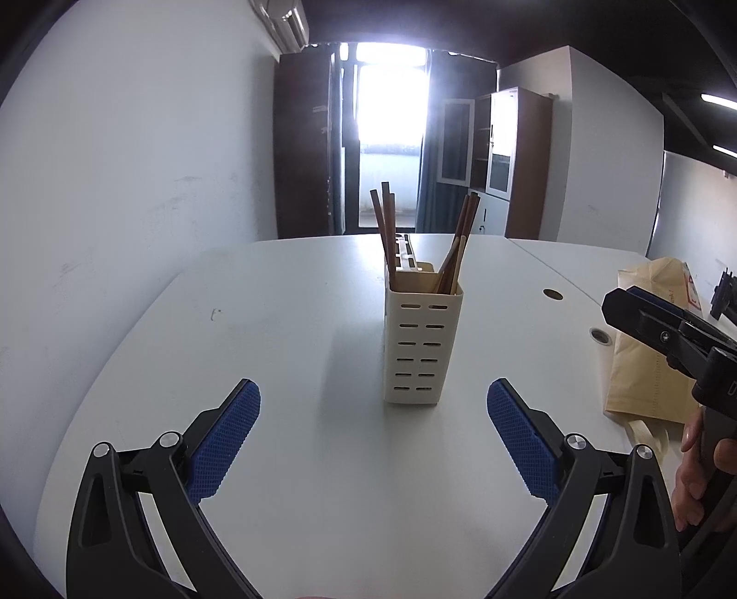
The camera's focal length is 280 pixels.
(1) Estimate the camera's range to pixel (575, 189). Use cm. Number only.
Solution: 175
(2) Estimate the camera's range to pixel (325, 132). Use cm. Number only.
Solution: 185
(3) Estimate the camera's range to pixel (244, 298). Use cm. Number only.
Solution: 58
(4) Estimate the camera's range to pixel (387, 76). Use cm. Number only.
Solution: 244
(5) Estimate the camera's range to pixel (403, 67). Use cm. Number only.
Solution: 238
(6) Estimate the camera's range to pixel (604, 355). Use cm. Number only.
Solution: 41
